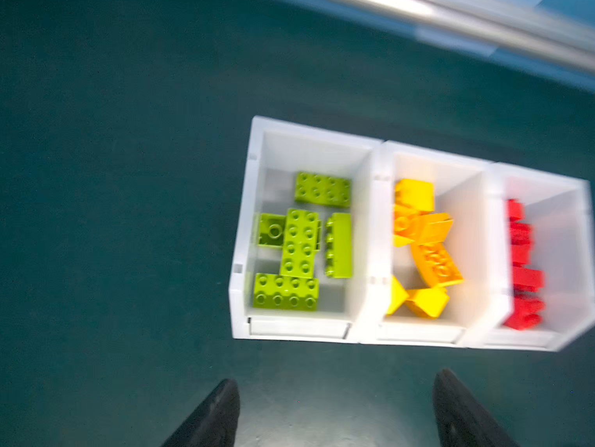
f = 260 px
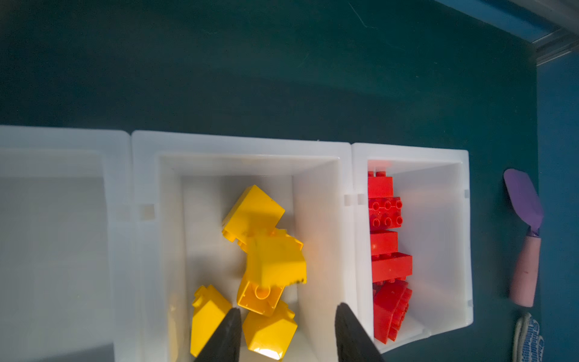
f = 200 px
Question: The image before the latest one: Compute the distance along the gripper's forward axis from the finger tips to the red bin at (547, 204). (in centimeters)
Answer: About 23 cm.

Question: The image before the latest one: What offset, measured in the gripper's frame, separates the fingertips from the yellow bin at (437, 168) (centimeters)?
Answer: 11 cm right, 2 cm up and 21 cm forward.

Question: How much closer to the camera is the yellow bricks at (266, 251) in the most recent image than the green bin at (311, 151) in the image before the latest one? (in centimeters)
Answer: 12 cm.

